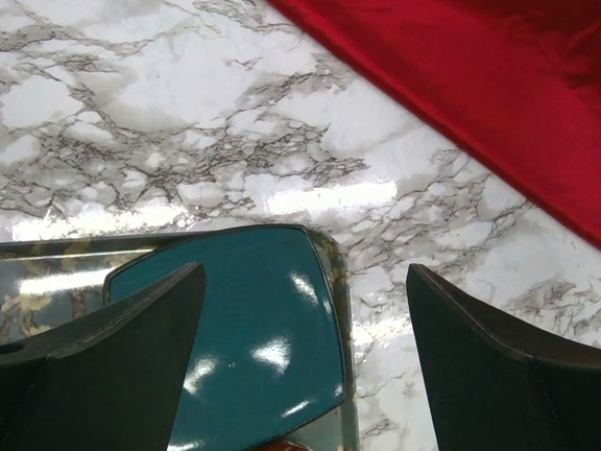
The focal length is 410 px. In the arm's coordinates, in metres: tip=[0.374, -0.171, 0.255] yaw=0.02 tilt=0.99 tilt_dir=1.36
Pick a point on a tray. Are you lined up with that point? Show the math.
Tray: at (44, 284)
Going straight down, the gripper lands at: (236, 262)
Error right in the image ≈ -0.148 m
Error up in the image ≈ -0.017 m
Image right, in the arm's axes = (cos(yaw), sin(yaw)) = (cos(0.02), sin(0.02)) = (1.000, 0.020)
Image up, in the arm's axes = (-sin(yaw), cos(yaw)) = (-0.020, 1.000)
Move = error right × image right + error up × image up = -0.148 × (1.000, 0.020) + (-0.017) × (-0.020, 1.000) = (-0.148, -0.020) m
New position = tip + move = (0.374, -0.171) + (-0.148, -0.020) = (0.226, -0.191) m
Distance to move = √((-0.148)² + (-0.020)²) = 0.149 m
Lined up (within 0.02 m)? 0.149 ≥ 0.02, so no
